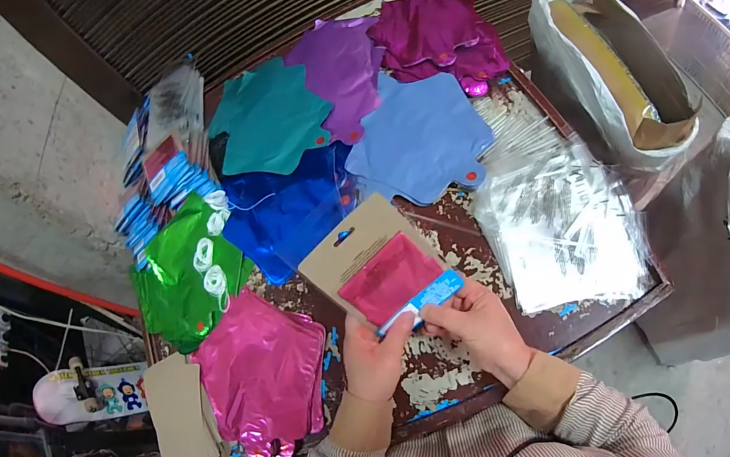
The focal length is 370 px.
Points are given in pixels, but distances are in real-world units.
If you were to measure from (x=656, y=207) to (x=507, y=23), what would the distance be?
768 millimetres

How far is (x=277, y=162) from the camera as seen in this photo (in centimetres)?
62.4

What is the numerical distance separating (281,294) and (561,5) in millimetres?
913

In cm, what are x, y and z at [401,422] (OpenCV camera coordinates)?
(4.6, 26.4, 44.4)

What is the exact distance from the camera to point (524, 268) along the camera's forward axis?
0.46m

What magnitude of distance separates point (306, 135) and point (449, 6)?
16.04 inches

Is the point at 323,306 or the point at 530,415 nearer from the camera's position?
the point at 530,415

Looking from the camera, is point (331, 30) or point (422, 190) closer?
point (422, 190)

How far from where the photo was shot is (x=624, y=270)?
1.333 feet

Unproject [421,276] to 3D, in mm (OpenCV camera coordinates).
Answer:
(61, 52, 392)

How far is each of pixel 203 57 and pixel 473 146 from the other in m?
0.70

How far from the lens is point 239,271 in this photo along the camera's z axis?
59.8 centimetres

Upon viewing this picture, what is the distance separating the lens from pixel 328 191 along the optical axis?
0.58 m

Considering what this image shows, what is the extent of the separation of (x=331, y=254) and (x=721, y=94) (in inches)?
70.43

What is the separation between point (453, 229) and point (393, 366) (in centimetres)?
22.4

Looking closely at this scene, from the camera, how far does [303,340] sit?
510 mm

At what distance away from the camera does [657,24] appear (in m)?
1.24

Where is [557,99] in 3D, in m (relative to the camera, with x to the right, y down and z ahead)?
(0.495, -0.332, 0.805)

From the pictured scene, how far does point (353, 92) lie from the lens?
0.64 metres

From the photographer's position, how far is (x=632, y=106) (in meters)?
0.57

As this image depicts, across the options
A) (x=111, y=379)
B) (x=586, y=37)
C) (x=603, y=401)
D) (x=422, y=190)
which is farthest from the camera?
(x=111, y=379)

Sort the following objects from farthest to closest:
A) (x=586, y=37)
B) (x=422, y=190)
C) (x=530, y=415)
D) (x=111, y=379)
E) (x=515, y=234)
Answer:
(x=111, y=379), (x=586, y=37), (x=422, y=190), (x=515, y=234), (x=530, y=415)

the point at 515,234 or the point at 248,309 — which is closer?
the point at 515,234
